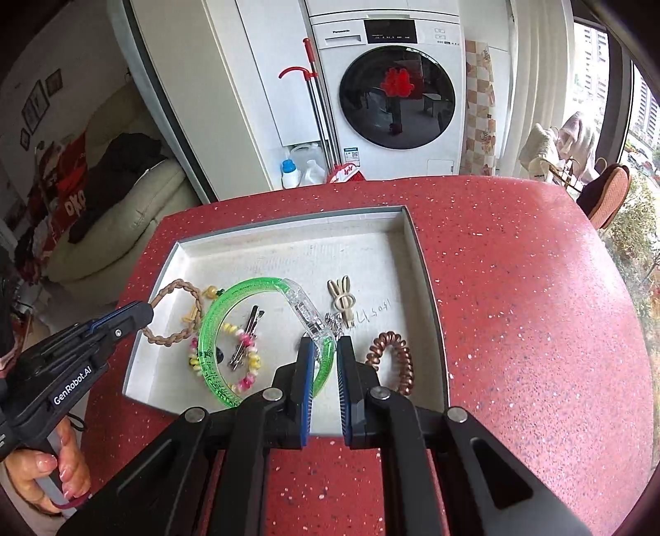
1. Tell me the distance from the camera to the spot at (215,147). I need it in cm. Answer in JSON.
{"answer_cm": 78.6}
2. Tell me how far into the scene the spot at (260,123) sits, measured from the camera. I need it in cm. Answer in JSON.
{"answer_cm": 83.0}
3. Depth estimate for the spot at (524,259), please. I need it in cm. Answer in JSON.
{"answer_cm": 21.8}
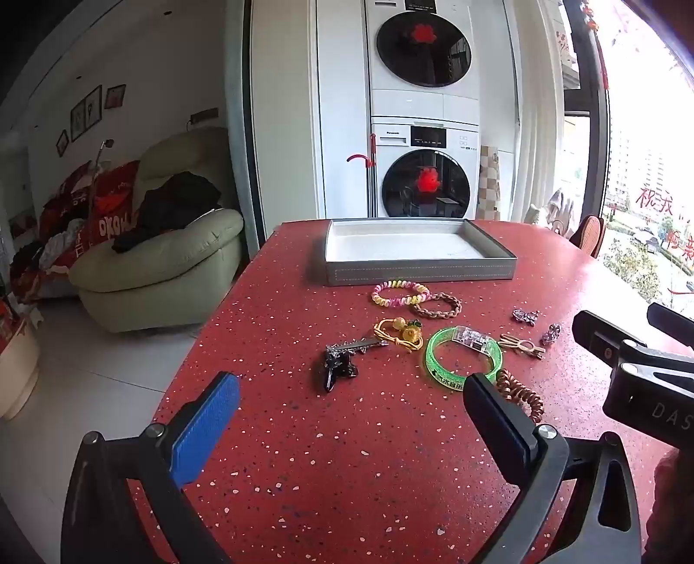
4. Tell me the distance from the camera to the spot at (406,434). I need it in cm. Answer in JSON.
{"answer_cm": 17.7}
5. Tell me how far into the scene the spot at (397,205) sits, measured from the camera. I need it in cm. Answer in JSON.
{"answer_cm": 137.2}
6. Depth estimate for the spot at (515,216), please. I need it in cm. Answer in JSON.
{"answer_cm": 124.2}
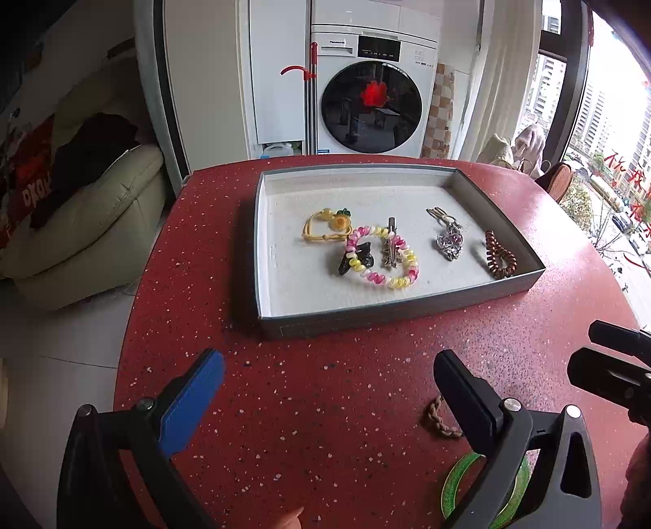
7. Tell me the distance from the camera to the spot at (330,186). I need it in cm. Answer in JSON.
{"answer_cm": 31.7}
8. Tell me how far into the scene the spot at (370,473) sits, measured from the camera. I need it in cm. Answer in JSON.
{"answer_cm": 12.6}
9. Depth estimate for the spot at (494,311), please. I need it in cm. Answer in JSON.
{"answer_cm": 20.5}
